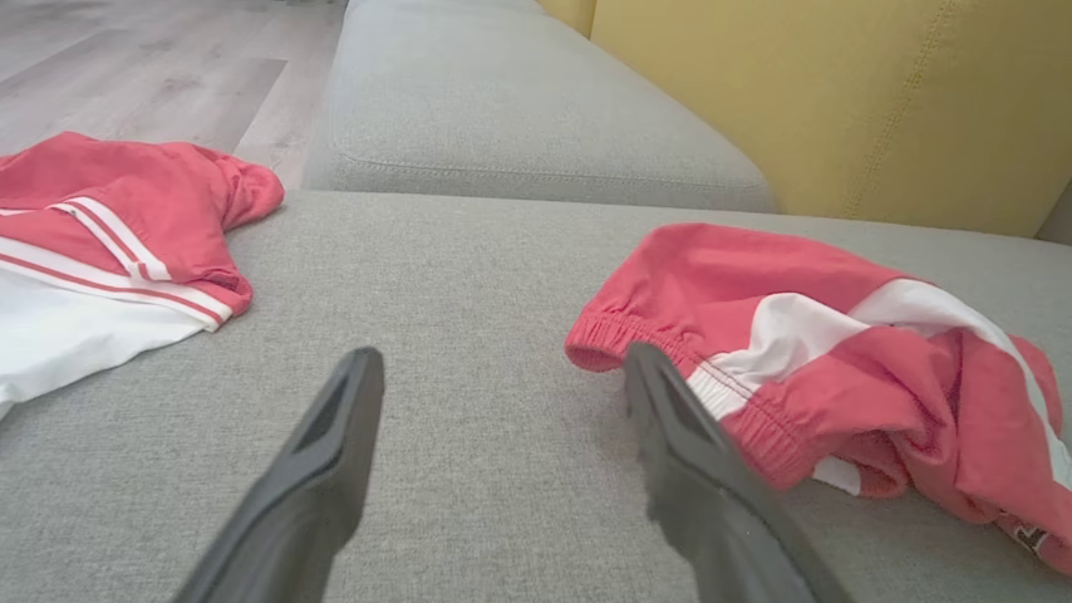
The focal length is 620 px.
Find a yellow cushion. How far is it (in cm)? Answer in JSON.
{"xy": [894, 24], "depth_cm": 63.4}
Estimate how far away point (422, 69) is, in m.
0.847
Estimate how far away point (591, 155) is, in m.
0.694
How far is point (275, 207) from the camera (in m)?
0.426
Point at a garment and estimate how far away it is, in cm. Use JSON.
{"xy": [878, 395], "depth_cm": 21.7}
